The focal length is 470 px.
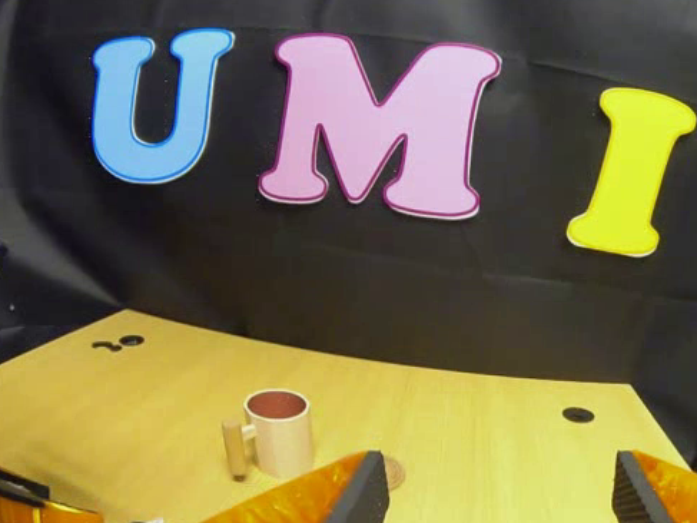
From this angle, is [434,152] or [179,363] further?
[179,363]

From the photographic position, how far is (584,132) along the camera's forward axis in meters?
0.614

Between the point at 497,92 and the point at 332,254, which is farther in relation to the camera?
the point at 332,254

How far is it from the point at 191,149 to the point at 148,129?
11.0 centimetres

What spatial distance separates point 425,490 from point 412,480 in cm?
2.4

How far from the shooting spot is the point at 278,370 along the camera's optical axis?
0.772m

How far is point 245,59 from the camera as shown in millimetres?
696

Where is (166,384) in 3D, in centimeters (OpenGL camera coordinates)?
(-30.8, -21.8, -68.9)

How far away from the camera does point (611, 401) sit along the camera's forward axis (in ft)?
2.140

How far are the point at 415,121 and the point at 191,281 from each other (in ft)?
1.754

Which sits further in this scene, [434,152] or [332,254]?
[332,254]

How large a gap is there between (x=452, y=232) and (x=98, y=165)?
0.722 metres

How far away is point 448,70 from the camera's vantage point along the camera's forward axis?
63.6 centimetres

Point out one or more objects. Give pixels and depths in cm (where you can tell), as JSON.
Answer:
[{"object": "cup", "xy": [274, 433], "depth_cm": 47.2}, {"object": "coaster", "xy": [394, 472]}]

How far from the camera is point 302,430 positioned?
0.492 meters

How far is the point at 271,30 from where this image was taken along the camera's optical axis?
0.672m

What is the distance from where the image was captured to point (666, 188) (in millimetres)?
602

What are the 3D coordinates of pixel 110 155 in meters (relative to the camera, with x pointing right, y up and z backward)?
(-0.484, 0.223, -0.803)
